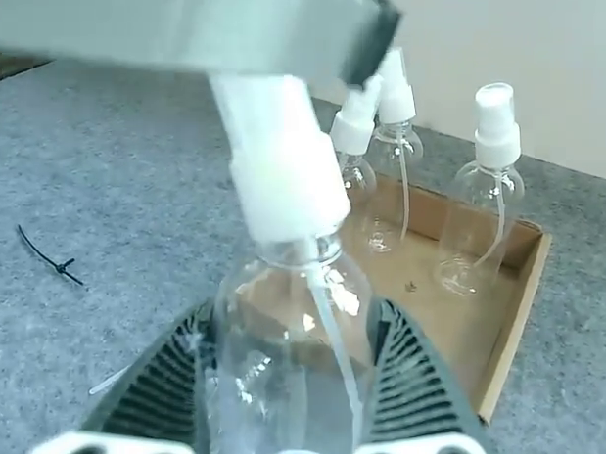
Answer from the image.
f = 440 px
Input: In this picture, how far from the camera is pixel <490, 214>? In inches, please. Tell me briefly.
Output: The depth is 10.2 inches.
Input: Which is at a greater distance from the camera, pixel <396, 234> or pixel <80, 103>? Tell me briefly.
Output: Pixel <80, 103>, it's more distant.
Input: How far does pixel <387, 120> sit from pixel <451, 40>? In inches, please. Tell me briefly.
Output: Estimated: 8.5 inches.
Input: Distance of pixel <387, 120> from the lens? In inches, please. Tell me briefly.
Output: About 10.6 inches from the camera.
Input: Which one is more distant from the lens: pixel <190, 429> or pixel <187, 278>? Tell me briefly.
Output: Pixel <187, 278> is further.
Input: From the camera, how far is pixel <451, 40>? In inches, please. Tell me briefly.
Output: 16.8 inches from the camera.
